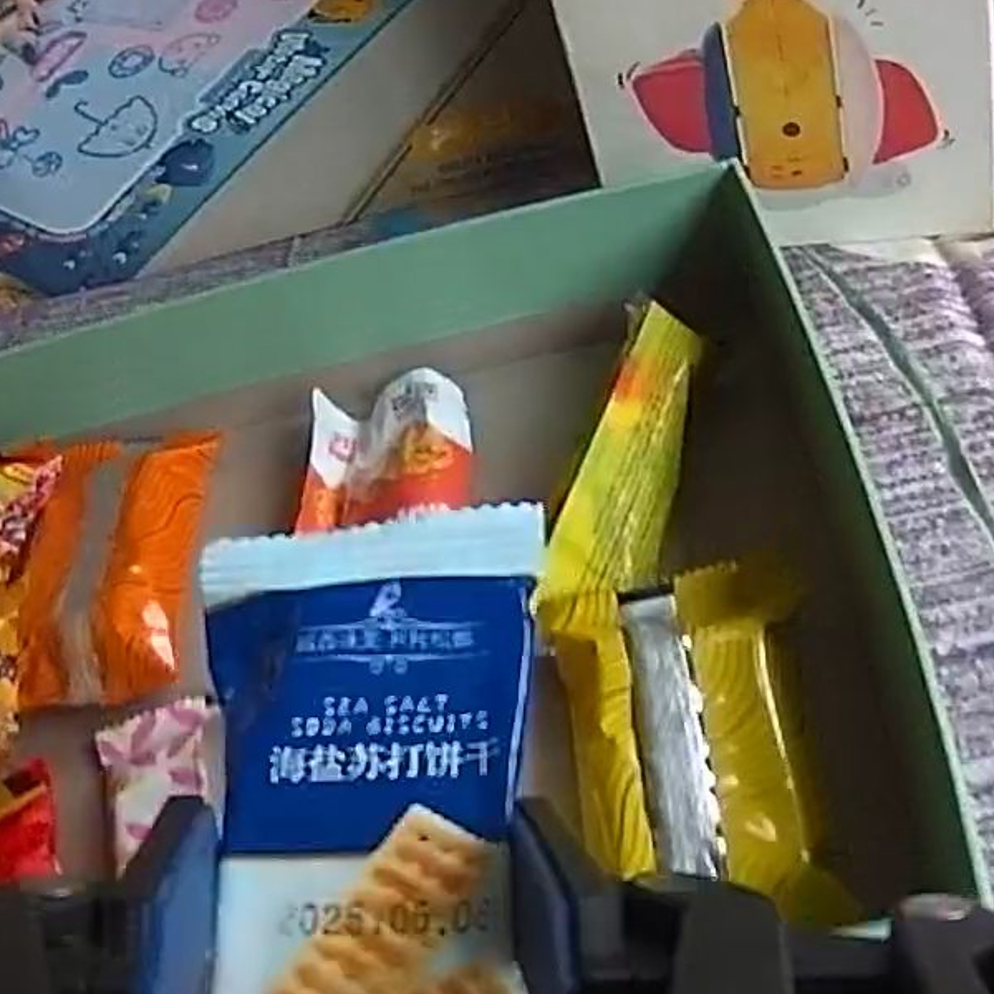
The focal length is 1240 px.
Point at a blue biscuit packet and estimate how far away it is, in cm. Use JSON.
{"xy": [371, 660], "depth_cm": 15.3}
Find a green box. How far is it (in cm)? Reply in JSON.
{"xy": [519, 300], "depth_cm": 37.8}
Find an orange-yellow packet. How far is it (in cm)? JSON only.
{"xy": [113, 547], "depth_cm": 36.3}
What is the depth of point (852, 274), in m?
0.377
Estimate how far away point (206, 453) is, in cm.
40.0
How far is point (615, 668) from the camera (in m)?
0.278
